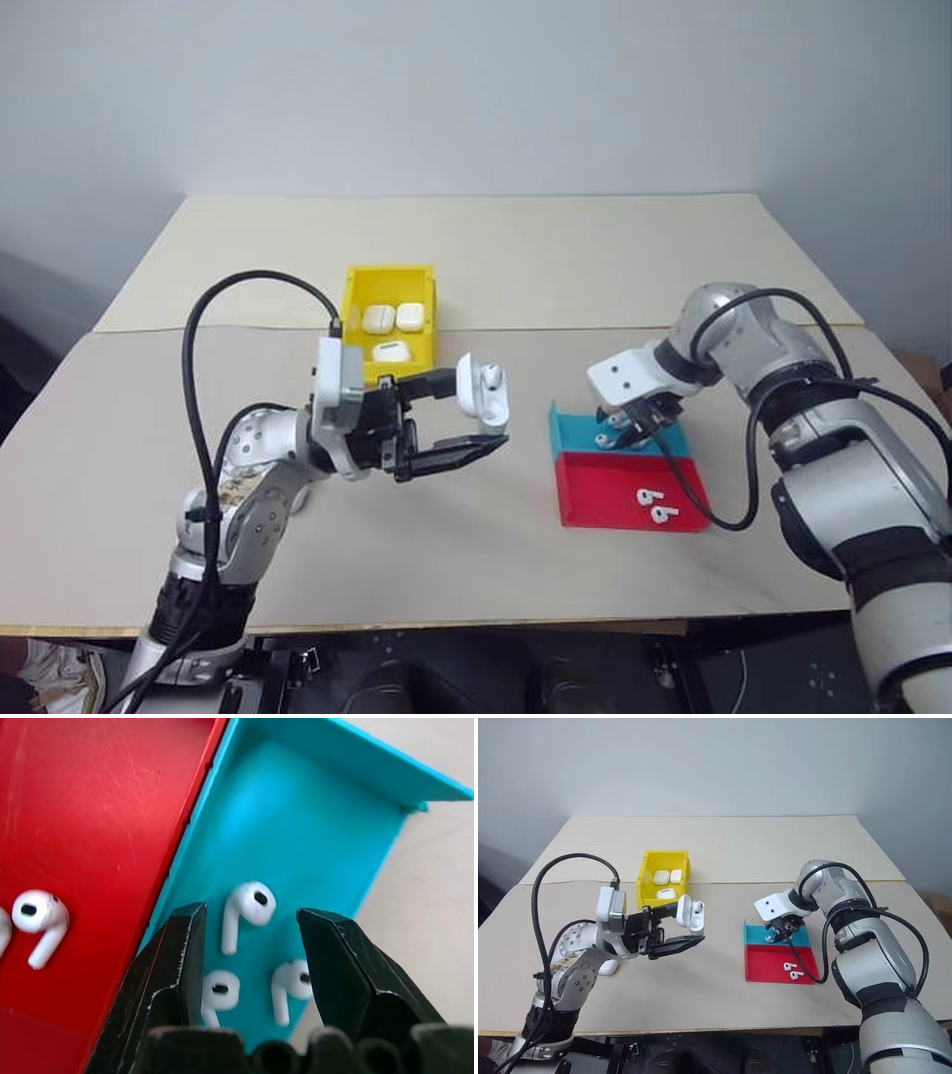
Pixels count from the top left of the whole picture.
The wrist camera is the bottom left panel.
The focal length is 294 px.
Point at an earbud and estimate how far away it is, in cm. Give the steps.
Pixel: (243, 909)
Endpoints: (222, 932), (269, 889)
Size in the image = √((269 - 222)² + (932 - 889)²) = 64 px
Real size ≈ 2.3 cm
Distance from the camera = focal length · real size / size in the image = 294 · 2.3 / 64 = 10.6 cm
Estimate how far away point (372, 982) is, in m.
0.062
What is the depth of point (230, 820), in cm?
10.7
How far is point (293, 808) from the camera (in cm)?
10.8
